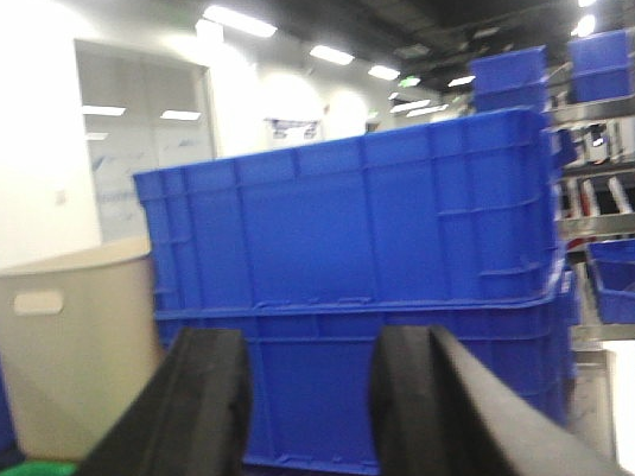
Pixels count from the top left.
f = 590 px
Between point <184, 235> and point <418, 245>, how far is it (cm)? 25.7 centimetres.
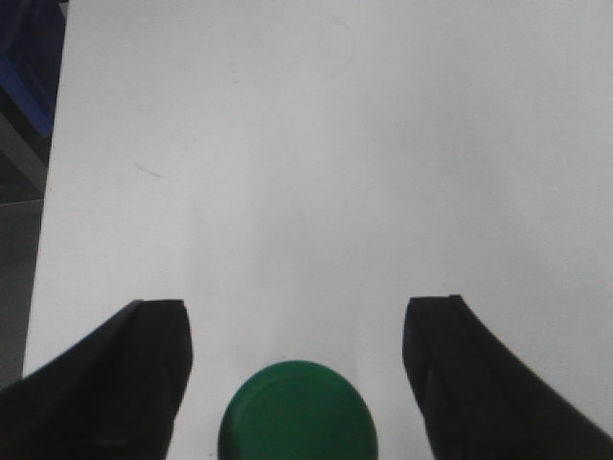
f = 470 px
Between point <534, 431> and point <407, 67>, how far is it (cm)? 22.6 centimetres.
